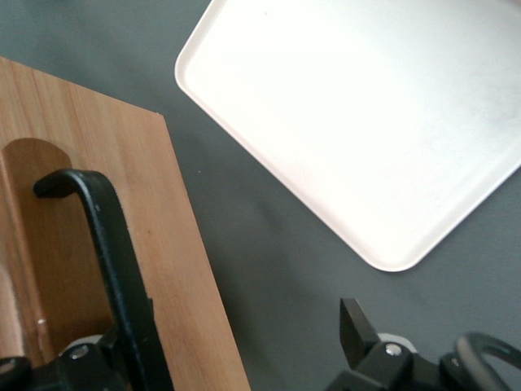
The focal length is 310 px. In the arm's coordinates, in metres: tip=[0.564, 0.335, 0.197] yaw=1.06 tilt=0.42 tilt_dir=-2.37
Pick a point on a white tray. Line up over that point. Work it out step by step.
White tray: at (378, 106)
Going straight down, the gripper lands at: (331, 239)
Gap right in the image ≈ 0.052 m
Gap up in the image ≈ 0.142 m
Image right, in the arm's axes = (cos(yaw), sin(yaw)) = (cos(1.06), sin(1.06)) = (0.489, 0.872)
Image up, in the arm's axes = (-sin(yaw), cos(yaw)) = (-0.872, 0.489)
Move = gap right · image right + gap up · image up = 0.052 · (0.489, 0.872) + 0.142 · (-0.872, 0.489) = (-0.098, 0.115) m
New position = tip + move = (0.564, 0.335) + (-0.098, 0.115) = (0.466, 0.450) m
Length of the move = √((-0.098)² + 0.115²) = 0.151 m
Already lined up (within 0.02 m)? 0.151 ≥ 0.02, so no
